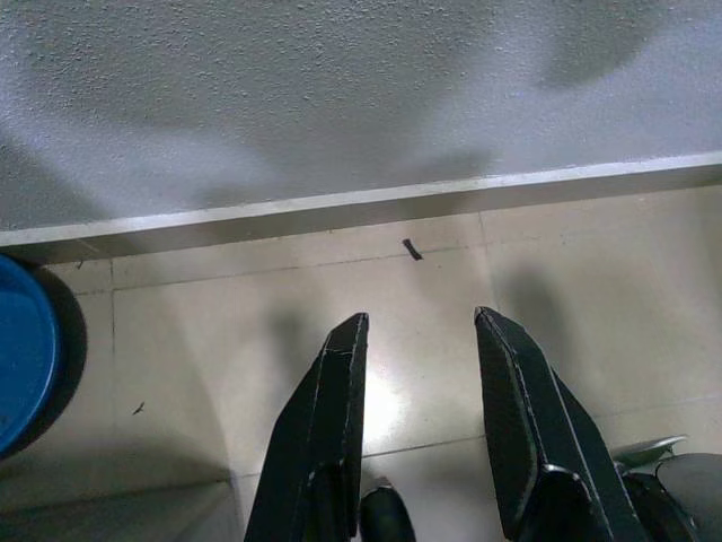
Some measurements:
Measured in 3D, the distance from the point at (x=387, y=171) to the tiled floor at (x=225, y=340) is 34.5 cm.
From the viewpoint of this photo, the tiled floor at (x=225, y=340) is 68.0 cm away.
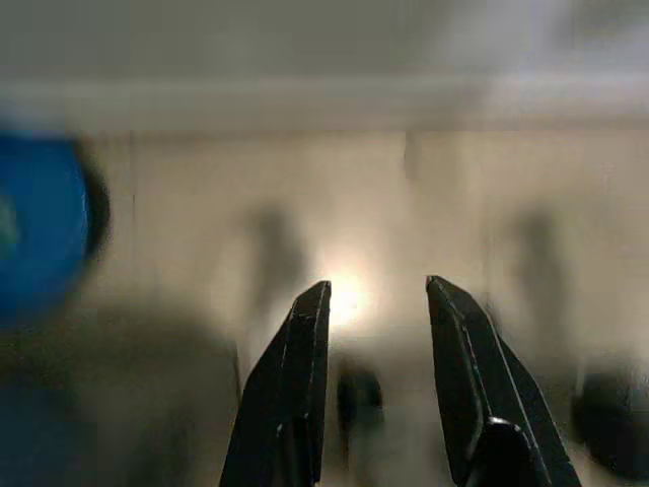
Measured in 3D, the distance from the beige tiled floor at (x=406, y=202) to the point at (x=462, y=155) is 13.1 cm.
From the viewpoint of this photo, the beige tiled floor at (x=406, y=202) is 68.8 cm away.
